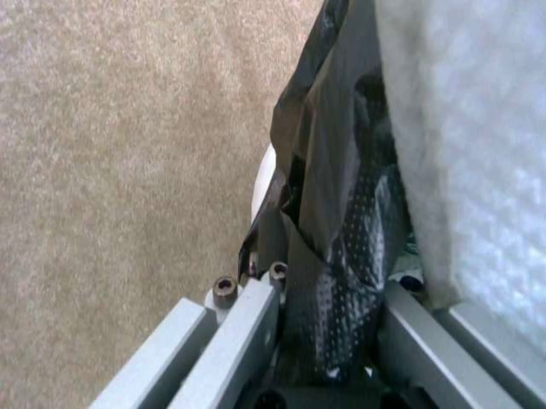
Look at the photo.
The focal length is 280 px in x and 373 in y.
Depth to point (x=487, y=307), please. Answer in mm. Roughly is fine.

about 79 mm

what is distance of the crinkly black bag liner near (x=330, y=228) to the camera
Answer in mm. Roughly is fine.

about 73 mm

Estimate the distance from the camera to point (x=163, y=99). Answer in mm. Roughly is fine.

about 380 mm

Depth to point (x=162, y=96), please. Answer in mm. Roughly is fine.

about 381 mm

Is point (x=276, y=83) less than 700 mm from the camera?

yes

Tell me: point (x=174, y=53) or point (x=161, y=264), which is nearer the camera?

point (x=161, y=264)

